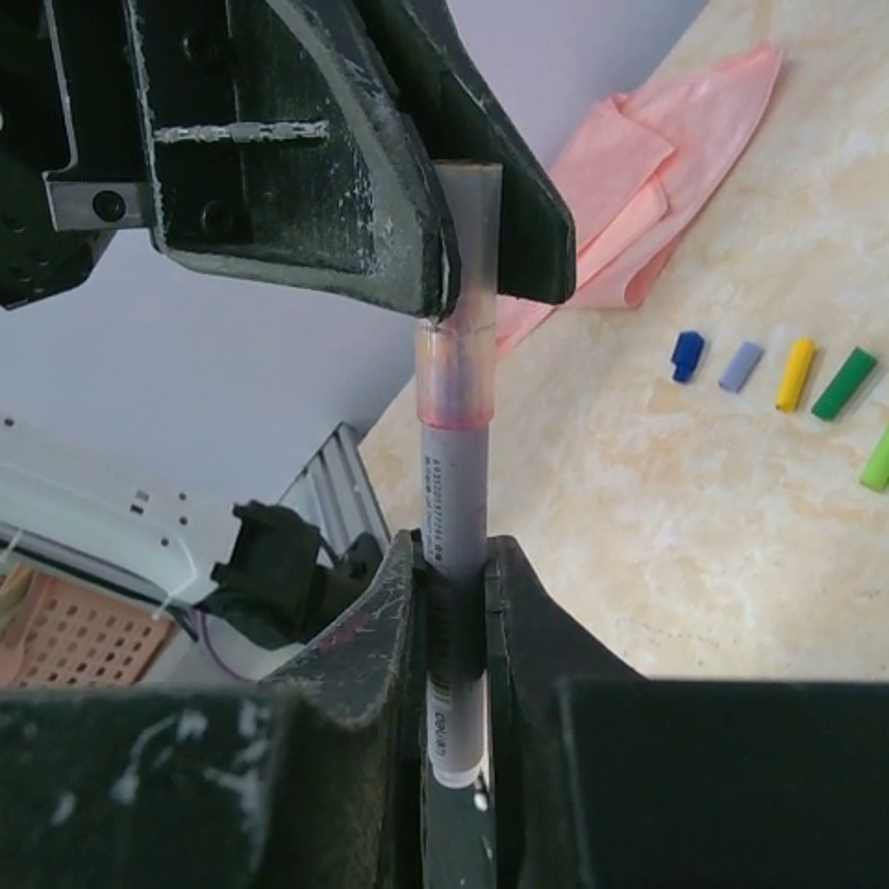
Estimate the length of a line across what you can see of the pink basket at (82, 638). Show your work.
Real size ≈ 16.2 cm
Opposite edges: (9, 628), (139, 676)
Size in the image = √((139 - 9)² + (676 - 628)²) = 139 px
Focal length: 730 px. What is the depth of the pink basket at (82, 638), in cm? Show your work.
Distance = focal length · real size / size in the image = 730 · 16.2 / 139 = 85.1 cm
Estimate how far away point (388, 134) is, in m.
0.093
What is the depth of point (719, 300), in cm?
48.4
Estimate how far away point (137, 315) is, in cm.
72.1
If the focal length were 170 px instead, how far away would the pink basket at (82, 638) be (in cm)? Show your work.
Distance = focal length · real size / size in the image = 170 · 16.2 / 139 = 19.8 cm
